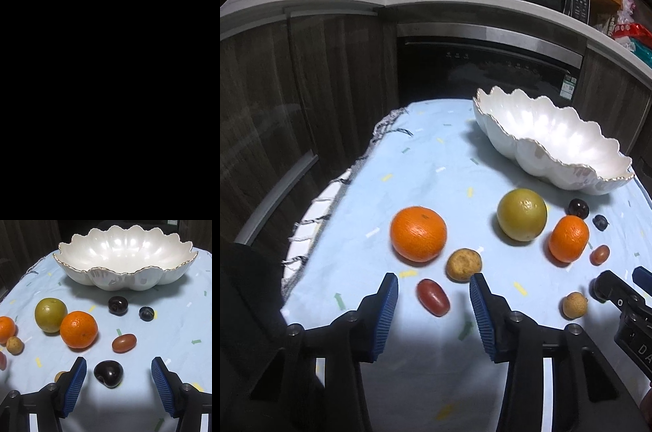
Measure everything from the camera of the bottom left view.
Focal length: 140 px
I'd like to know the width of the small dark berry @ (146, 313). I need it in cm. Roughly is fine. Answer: The true width of the small dark berry @ (146, 313) is 2 cm.
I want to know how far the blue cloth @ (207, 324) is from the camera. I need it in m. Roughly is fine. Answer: From the viewpoint of this photo, the blue cloth @ (207, 324) is 0.17 m away.
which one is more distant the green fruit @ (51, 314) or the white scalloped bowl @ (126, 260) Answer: Comparing how far the green fruit @ (51, 314) and the white scalloped bowl @ (126, 260) are from the camera, the farther is the white scalloped bowl.
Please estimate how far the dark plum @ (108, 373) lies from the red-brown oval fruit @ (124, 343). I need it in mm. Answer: distance from the dark plum @ (108, 373) to the red-brown oval fruit @ (124, 343) is roughly 41 mm
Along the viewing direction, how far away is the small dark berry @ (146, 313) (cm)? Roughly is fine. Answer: In camera coordinates, the small dark berry @ (146, 313) has a depth of 18 cm.
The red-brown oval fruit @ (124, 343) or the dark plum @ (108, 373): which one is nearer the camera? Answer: In this photo, of the red-brown oval fruit @ (124, 343) and the dark plum @ (108, 373), the one closer to the camera is the dark plum.
